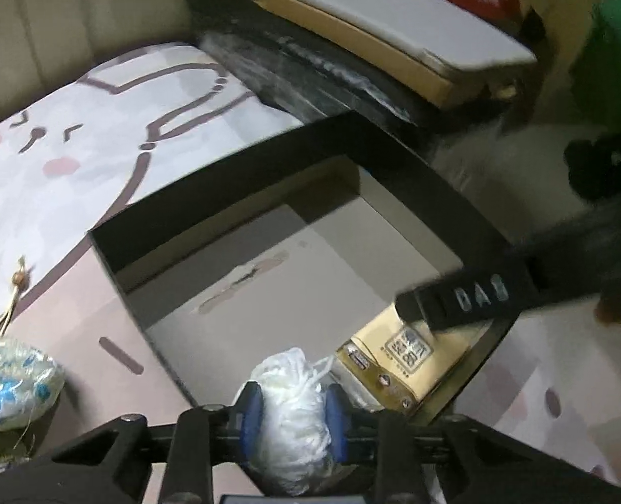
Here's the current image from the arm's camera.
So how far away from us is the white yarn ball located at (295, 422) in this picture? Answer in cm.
About 12 centimetres
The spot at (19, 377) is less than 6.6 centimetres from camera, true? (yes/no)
No
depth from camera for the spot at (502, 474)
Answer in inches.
About 2 inches
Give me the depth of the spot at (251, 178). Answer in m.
About 0.24 metres
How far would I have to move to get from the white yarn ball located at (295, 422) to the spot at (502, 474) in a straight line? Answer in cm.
About 8 centimetres
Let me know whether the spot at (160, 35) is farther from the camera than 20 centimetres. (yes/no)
Yes
